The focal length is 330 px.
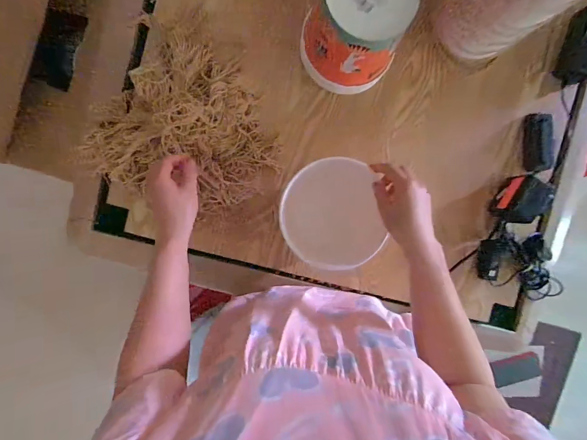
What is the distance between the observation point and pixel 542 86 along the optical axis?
0.649 meters

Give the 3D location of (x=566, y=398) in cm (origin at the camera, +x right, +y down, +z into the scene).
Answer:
(66.6, 43.5, 79.9)

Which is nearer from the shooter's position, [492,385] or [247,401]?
[247,401]

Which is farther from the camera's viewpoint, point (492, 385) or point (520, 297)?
point (520, 297)

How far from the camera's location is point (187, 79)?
544 mm

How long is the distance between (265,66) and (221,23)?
0.102m

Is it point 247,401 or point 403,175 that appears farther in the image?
point 403,175

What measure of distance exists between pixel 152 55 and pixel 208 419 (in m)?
0.534

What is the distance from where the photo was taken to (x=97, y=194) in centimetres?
57.0

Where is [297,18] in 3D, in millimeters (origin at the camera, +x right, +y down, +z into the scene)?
(7, -369, 600)

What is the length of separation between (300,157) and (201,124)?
0.184m

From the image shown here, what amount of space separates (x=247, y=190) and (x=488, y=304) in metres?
0.511

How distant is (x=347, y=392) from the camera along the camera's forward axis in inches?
11.80

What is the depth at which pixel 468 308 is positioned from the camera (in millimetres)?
651

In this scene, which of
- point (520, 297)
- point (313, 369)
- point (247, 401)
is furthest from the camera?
point (520, 297)

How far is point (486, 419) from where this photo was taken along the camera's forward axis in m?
0.302

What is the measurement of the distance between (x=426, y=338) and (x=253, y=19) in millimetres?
593

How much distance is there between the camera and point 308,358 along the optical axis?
342mm

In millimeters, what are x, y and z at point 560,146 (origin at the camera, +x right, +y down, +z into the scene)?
(504, -139, 619)

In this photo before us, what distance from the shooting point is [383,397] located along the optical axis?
298 mm

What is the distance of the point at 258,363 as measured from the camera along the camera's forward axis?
32.5 cm

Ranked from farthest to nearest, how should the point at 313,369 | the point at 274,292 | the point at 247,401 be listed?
the point at 274,292
the point at 313,369
the point at 247,401

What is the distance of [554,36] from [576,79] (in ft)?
0.309
